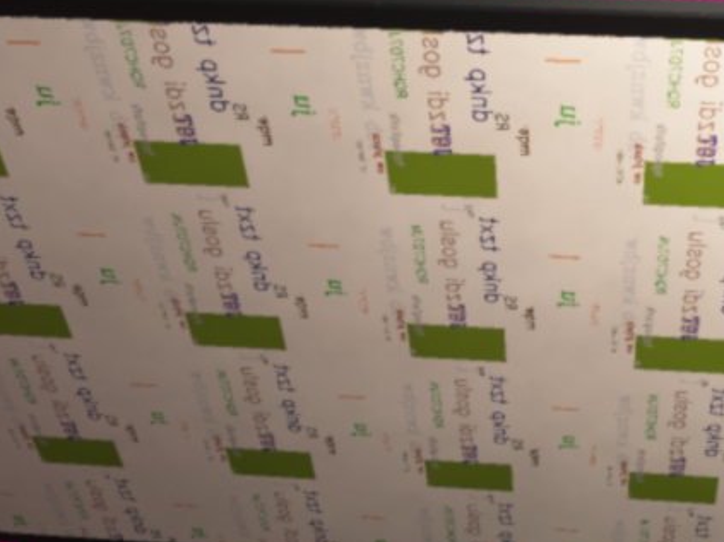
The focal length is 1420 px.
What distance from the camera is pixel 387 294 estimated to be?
1.680ft

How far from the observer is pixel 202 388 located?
1.872 ft

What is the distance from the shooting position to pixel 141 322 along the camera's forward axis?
0.547 m

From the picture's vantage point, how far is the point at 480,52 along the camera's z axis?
1.400ft

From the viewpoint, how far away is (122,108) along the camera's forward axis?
1.538 feet

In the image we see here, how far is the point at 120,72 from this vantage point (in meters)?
0.458
